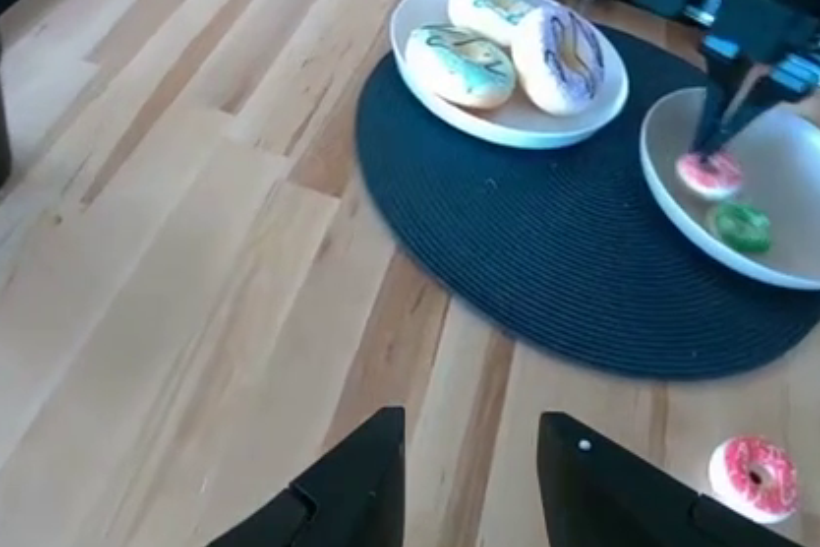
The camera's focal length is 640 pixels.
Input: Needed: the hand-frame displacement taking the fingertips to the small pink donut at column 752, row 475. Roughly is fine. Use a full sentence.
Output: The end effector reaches the small pink donut at column 752, row 475 with its fingertips after moving 17 cm right, 14 cm down and 21 cm forward.
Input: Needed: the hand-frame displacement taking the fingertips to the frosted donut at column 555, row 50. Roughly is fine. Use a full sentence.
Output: The end effector reaches the frosted donut at column 555, row 50 with its fingertips after moving 8 cm right, 9 cm up and 43 cm forward.
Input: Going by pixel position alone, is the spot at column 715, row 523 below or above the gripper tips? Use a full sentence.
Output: The spot at column 715, row 523 appears below the gripper tips in the image.
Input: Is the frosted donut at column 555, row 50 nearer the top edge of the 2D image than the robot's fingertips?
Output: Yes.
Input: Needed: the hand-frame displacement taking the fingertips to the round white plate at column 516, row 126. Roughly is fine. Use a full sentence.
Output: The end effector reaches the round white plate at column 516, row 126 with its fingertips after moving 6 cm right, 4 cm up and 41 cm forward.
